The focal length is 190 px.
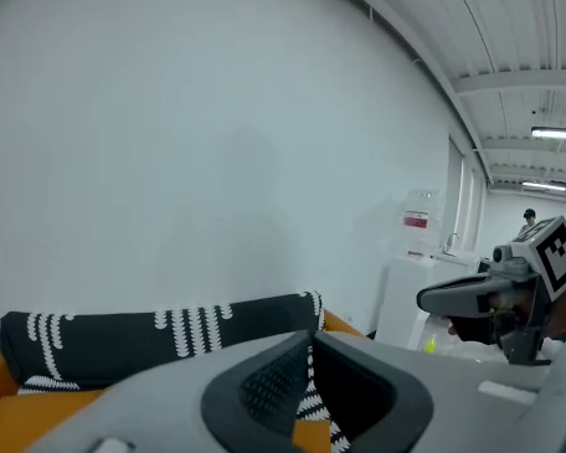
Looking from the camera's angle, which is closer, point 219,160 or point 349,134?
point 219,160

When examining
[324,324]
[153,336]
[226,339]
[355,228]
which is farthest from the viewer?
[355,228]

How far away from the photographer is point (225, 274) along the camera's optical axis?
2.560ft

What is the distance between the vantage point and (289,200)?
874mm

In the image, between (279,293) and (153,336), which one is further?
(279,293)

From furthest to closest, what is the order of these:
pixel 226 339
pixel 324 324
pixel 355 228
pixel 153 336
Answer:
pixel 355 228 > pixel 324 324 > pixel 226 339 > pixel 153 336

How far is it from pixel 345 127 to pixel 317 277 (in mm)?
872

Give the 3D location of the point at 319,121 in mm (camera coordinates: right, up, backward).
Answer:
(176, 549, -894)

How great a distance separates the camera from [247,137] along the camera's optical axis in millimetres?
758

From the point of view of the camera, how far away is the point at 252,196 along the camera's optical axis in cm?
79.7

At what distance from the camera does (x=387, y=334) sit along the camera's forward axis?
1180mm

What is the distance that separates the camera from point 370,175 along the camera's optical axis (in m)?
1.098

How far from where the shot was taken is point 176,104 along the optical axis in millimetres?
621

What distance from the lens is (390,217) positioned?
1.247 m

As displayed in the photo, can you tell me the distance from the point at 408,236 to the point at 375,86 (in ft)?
3.591

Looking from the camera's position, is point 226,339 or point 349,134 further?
point 349,134

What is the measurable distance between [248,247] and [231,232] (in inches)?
3.94

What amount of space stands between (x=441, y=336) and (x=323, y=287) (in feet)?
4.481

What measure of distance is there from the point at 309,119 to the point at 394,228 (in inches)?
39.05

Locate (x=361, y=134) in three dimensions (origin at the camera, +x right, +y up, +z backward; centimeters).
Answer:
(46.8, 57.6, -103.3)

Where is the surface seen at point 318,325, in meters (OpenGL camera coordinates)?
(0.176, -0.523, -0.891)

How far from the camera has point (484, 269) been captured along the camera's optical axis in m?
1.757

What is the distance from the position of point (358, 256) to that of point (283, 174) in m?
0.703
